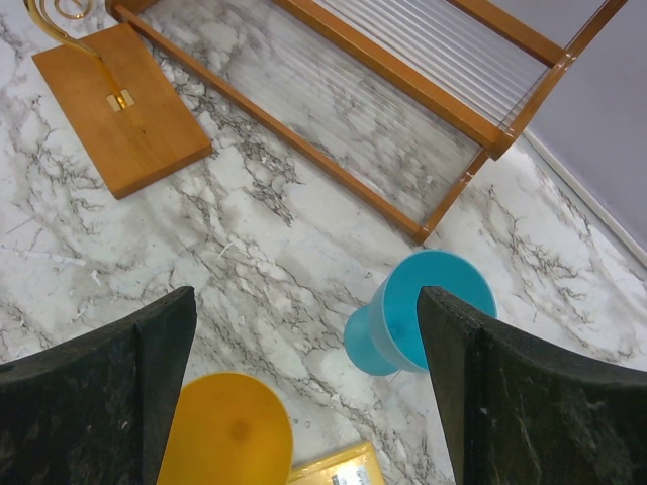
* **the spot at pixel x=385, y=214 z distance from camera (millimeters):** 451
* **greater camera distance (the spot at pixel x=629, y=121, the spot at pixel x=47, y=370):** spot at pixel x=629, y=121
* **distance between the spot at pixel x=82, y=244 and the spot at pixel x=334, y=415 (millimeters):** 315
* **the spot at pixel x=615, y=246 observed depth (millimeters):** 498
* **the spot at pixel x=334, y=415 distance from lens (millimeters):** 389
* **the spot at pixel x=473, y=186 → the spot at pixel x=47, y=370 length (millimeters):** 499
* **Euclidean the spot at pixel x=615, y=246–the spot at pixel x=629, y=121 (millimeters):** 152
